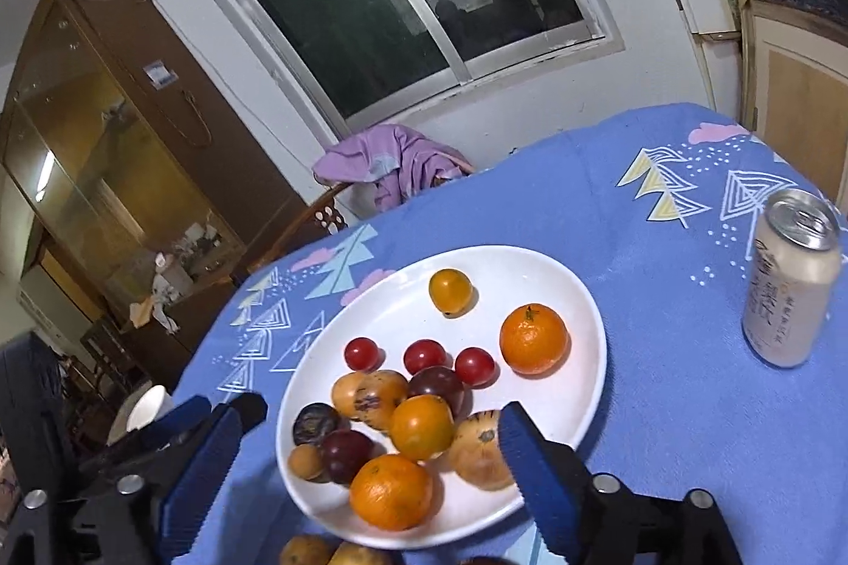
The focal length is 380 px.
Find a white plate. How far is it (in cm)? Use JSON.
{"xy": [393, 313], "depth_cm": 35.9}
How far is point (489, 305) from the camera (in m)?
0.306
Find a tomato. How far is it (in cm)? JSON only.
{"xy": [475, 366], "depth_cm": 24.4}
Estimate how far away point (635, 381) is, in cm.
19.1
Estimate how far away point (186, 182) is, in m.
1.117
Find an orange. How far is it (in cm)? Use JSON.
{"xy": [390, 494], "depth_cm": 18.5}
